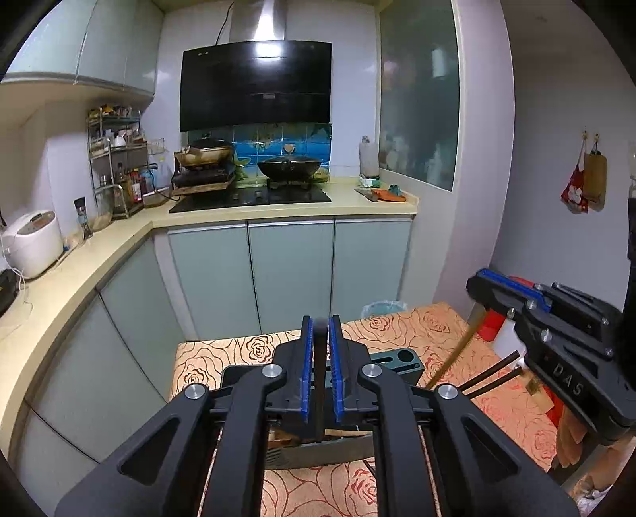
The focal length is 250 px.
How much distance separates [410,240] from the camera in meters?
1.130

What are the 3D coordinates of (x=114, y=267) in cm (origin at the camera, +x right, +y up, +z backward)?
(-66.5, -1.1, -60.0)

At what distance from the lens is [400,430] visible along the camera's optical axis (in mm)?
51

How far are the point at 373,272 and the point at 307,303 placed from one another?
360 mm

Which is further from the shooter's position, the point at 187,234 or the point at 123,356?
the point at 187,234

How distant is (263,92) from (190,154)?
0.522m

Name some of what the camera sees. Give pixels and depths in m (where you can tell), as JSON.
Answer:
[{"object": "wooden chopstick", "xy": [457, 351]}, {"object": "bin", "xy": [384, 308], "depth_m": 1.239}, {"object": "dark utensil handle", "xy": [319, 378]}, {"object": "rose-patterned table", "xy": [417, 326], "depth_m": 0.511}, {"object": "kitchen counter", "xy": [278, 209], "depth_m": 0.955}, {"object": "dark green utensil holder", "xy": [401, 359], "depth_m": 0.253}]

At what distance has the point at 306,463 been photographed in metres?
0.236

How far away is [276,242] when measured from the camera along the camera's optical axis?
1.016m

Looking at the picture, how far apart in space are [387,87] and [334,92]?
1.048 ft

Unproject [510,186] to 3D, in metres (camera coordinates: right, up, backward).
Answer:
(1.695, 0.681, -1.583)

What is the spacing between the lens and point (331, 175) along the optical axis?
1.469 m

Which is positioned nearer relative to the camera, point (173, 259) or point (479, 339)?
point (479, 339)

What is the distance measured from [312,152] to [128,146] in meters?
1.079

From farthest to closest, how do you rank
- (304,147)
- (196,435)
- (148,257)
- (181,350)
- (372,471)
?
1. (304,147)
2. (148,257)
3. (181,350)
4. (372,471)
5. (196,435)

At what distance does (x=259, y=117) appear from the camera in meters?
1.120

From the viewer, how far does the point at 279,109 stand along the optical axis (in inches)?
44.05

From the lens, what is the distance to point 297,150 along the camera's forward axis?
53.18 inches
